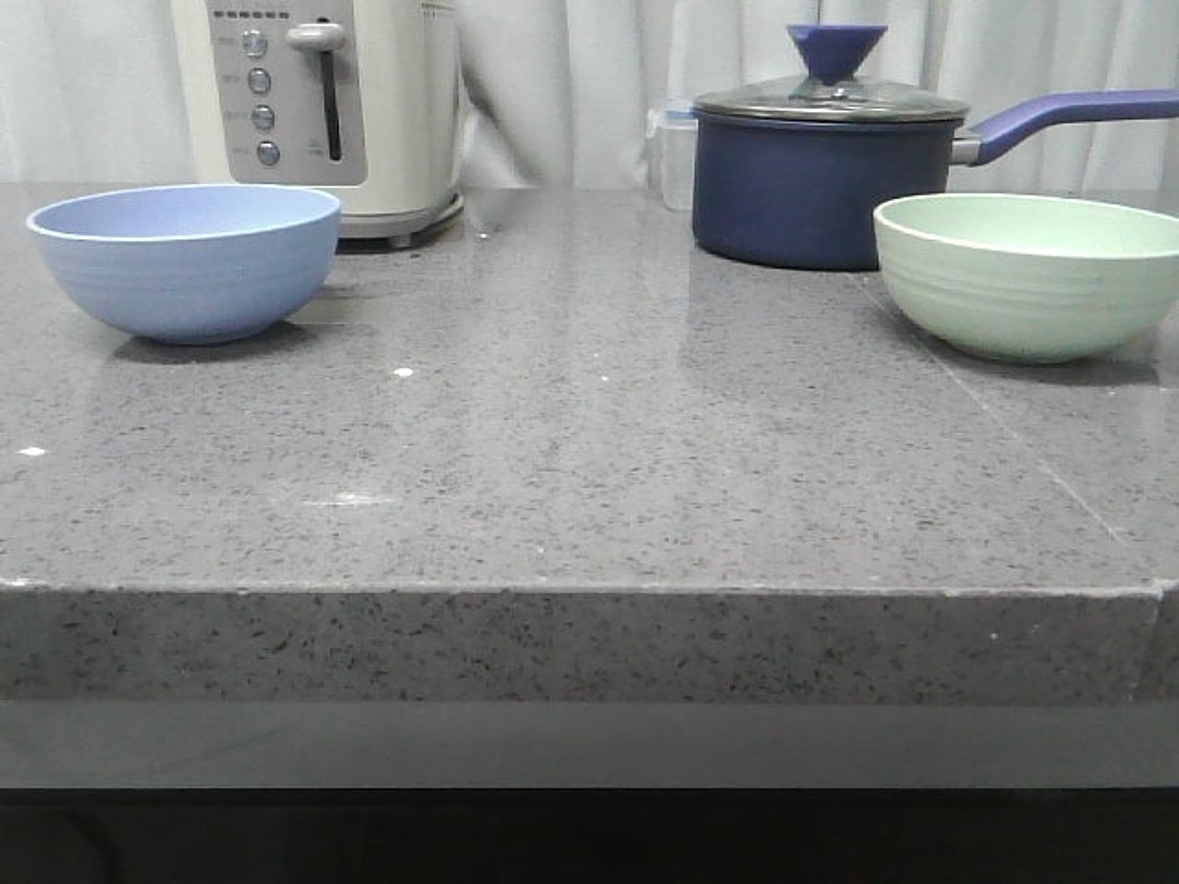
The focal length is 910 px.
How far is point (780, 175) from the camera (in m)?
0.530
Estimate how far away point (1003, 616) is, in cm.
24.6
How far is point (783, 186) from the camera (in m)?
0.531
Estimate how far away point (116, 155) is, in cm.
82.6
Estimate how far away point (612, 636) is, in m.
0.250
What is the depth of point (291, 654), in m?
0.252
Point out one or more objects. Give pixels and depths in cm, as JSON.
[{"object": "blue bowl", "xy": [181, 264], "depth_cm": 37.1}, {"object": "green bowl", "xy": [1008, 277], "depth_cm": 35.5}, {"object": "glass pot lid blue knob", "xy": [837, 50], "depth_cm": 55.1}, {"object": "dark blue saucepan", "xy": [776, 194], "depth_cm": 53.3}, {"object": "white curtain", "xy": [553, 93], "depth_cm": 83.7}, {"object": "cream toaster", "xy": [352, 104], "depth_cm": 54.3}]
